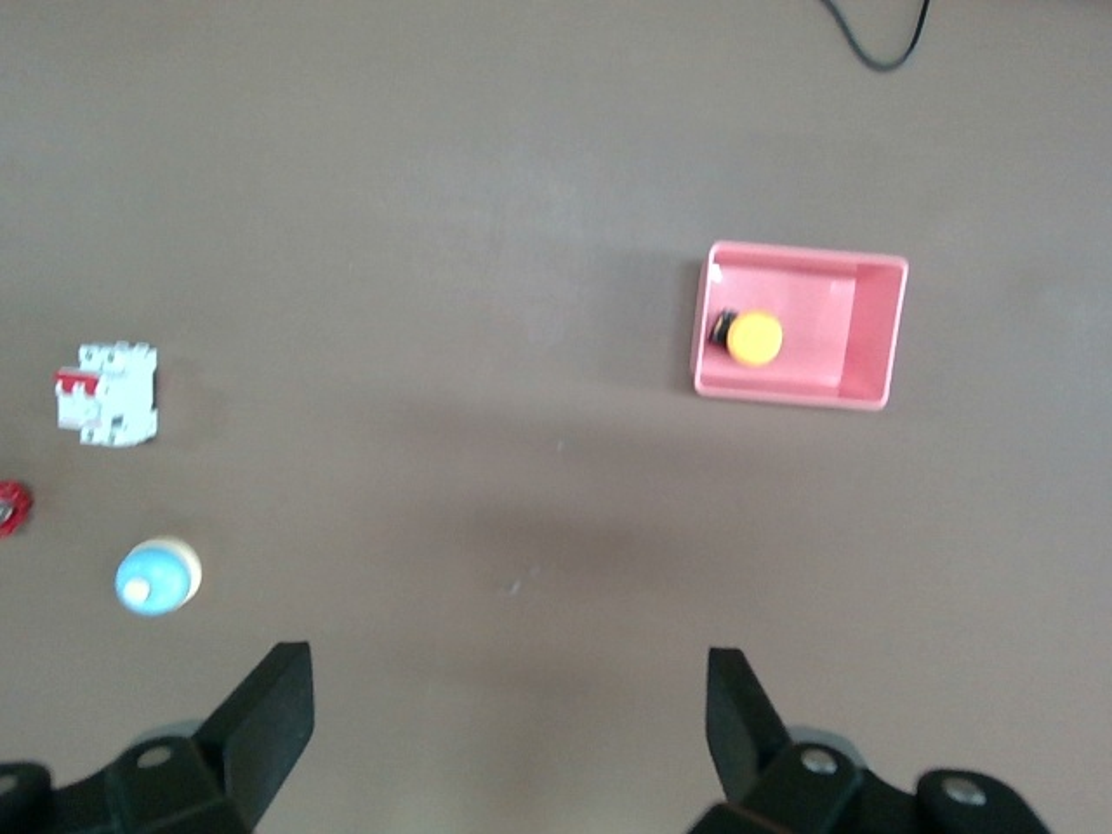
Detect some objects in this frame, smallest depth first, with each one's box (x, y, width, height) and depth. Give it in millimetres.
white circuit breaker: [54, 342, 104, 105], 517 mm
pink plastic tray: [692, 242, 217, 168], 553 mm
red round object: [0, 481, 33, 56], 569 mm

